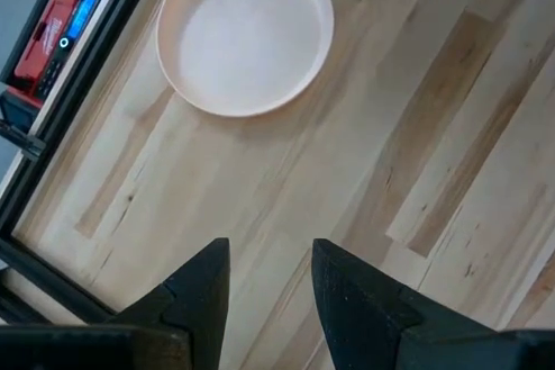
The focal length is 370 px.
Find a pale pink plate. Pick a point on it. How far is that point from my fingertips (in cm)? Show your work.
Where the fingertips would meet: pixel (276, 255), depth ≈ 11.0 cm
Pale pink plate: pixel (245, 43), depth ≈ 39.3 cm
Ahead = object depth - fingertip depth = 39.3 - 11.0 = 28.3 cm
Right of the fingertips ≈ -0.7 cm
Down from the fingertips ≈ -18.0 cm
Distance = sqrt(ahead^2 + right^2 + down^2) = sqrt(28.3^2 + (-0.7)^2 + (-18.0)^2) = 33.5 cm
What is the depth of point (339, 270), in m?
0.08
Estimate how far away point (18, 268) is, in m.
0.41
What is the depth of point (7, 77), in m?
0.91
